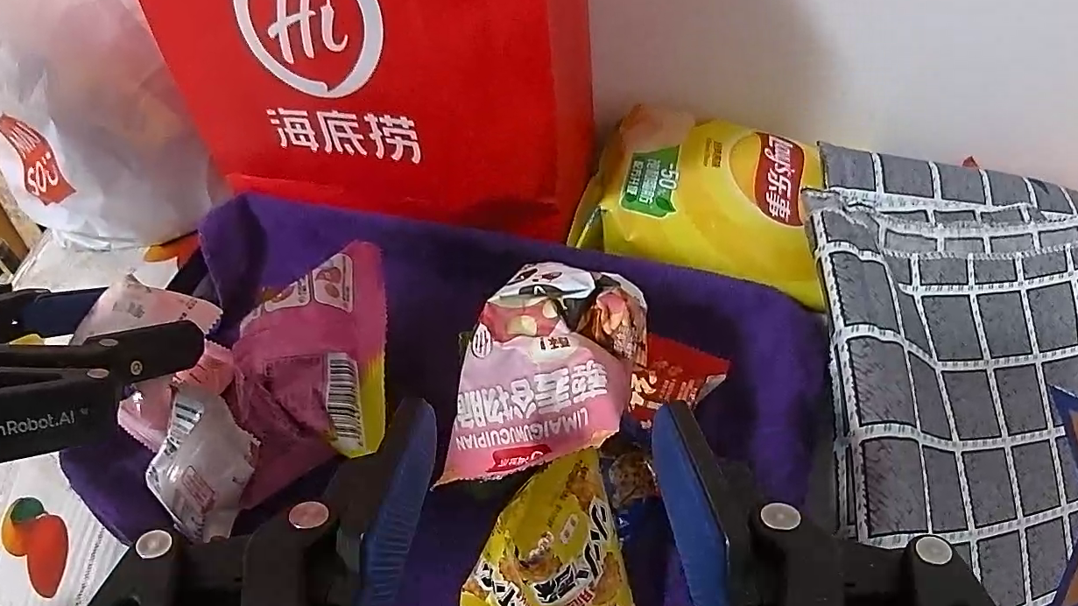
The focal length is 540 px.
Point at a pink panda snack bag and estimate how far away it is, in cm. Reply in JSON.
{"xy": [555, 348], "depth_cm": 15.6}
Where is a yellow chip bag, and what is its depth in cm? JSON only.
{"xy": [550, 561], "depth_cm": 13.8}
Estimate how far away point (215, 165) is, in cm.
32.3
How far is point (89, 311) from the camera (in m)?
0.172
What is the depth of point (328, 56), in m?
0.215
